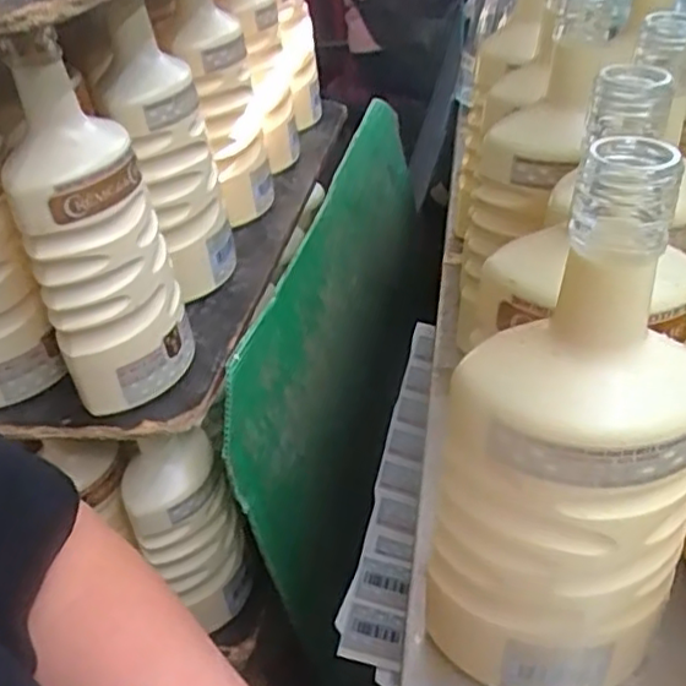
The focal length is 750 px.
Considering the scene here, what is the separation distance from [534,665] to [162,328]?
0.299m

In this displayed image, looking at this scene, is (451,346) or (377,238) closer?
(451,346)

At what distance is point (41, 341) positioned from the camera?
502 mm

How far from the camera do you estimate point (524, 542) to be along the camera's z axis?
0.959 ft

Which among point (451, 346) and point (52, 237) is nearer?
point (52, 237)

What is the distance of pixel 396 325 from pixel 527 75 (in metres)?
0.351

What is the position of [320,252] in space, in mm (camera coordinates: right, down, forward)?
(-20, -81, 676)

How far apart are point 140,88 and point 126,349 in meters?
0.175

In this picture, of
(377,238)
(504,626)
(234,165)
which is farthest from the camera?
(377,238)

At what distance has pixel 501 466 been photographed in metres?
0.278

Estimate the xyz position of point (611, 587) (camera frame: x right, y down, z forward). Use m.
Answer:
(0.107, 0.097, 0.299)

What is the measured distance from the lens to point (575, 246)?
0.246 metres

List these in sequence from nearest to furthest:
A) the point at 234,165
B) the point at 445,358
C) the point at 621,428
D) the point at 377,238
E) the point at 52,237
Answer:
the point at 621,428
the point at 52,237
the point at 445,358
the point at 234,165
the point at 377,238

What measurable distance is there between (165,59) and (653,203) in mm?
384

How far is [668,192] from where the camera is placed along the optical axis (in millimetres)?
222

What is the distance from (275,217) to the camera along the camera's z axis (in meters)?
0.680

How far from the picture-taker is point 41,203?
0.409 m

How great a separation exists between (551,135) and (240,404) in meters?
0.290

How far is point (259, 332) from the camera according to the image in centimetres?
57.3

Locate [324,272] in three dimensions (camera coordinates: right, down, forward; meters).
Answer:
(-0.017, -0.064, 0.680)

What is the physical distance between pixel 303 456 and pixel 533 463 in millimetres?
389

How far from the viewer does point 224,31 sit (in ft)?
1.898
